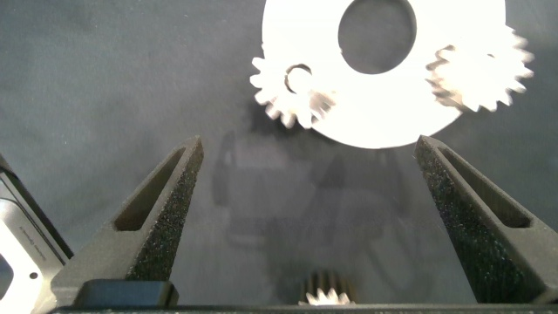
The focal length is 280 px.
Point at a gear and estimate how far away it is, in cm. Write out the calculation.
Position in the image: (477, 70)
Endpoints: (468, 37), (496, 108)
Size in pixels = √((496 - 468)² + (108 - 37)²) = 76 px
Real size ≈ 4.0 cm
Distance = focal length · real size / size in pixels = 280 · 4.0 / 76 = 14.7 cm
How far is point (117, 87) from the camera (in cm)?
19.5
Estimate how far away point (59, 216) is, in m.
0.22
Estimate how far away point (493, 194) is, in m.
0.09
